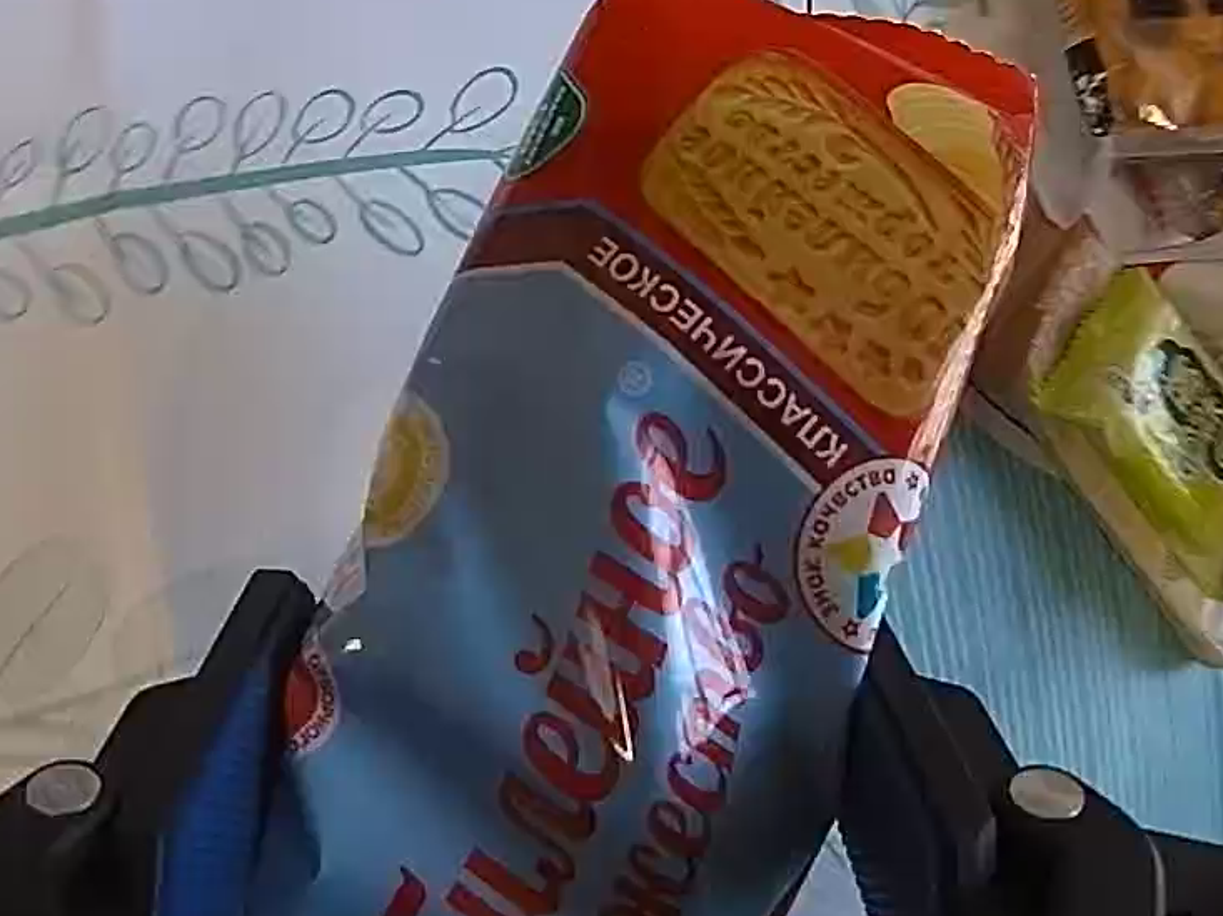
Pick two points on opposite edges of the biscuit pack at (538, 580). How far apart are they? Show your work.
True span ≈ 5.1 cm
Opposite edges: (364, 508), (848, 710)
Span in pixels = sqrt((848 - 364)^2 + (710 - 508)^2) = 524 px
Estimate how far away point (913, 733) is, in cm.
8.4
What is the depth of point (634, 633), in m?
0.09
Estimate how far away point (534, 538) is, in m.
0.10
